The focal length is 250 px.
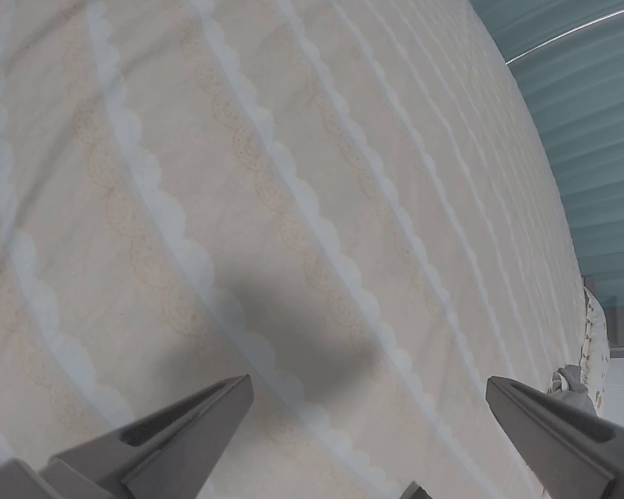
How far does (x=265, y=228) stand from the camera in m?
0.15

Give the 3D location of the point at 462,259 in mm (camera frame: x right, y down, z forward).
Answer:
(160, 10, 242)

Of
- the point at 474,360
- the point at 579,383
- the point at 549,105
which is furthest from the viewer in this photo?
the point at 549,105

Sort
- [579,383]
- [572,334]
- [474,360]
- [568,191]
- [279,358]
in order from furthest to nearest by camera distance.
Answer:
[568,191]
[572,334]
[579,383]
[474,360]
[279,358]

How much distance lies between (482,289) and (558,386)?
0.45m

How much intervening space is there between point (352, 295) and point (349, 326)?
21 mm

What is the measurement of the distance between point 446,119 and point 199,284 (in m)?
0.33

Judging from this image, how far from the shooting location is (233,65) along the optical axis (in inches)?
6.10

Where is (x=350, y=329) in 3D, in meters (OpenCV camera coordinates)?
(0.025, 0.054, 0.165)

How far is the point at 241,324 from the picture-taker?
13.6 centimetres

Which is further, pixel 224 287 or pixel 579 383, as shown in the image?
pixel 579 383

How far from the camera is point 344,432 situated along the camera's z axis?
149mm

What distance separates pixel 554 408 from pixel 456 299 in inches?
7.92

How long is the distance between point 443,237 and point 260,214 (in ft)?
0.59

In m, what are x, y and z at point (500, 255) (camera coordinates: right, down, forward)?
(0.262, 0.006, 0.295)

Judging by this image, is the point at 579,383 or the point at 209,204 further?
the point at 579,383

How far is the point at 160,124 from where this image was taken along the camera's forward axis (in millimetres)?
130

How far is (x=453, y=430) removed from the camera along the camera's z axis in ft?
0.65

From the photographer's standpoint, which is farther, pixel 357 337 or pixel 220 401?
pixel 357 337

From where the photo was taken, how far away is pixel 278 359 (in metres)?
0.14

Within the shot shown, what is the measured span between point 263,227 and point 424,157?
0.19m

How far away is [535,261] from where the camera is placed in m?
0.38

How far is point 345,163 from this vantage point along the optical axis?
0.610 ft
